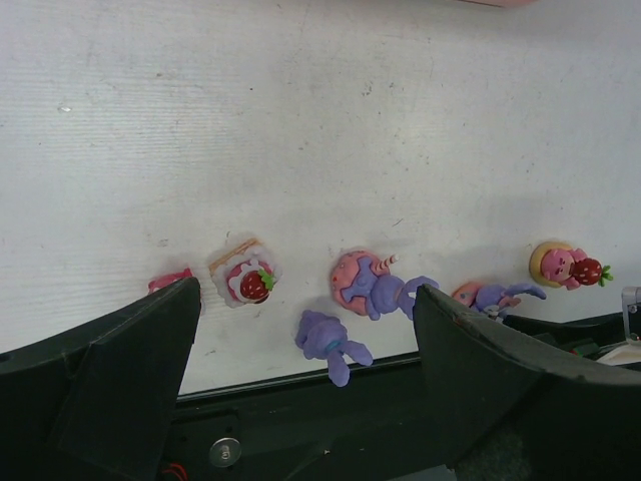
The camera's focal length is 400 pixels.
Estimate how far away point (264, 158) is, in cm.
33.7
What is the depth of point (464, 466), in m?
0.097
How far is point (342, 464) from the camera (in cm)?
41.7
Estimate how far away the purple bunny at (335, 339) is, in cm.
34.1
